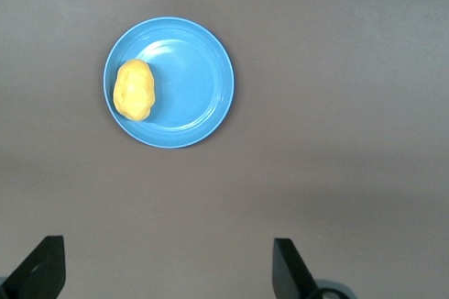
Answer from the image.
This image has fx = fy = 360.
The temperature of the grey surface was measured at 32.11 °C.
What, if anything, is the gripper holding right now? The gripper isn't holding anything; its fingers are open and empty.
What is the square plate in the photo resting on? The plate is actually round, and it rests on a plain grey surface.
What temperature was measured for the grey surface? The grey surface was measured at 32.11 °C.
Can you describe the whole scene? A round blue plate sits on a plain grey surface, with a lumpy yellow object resting on its left side. Two dark gripper fingers reach in from the bottom edge of the view. The rest of the surface is empty.
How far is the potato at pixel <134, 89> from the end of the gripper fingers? The gap is 36.6 centimetres.
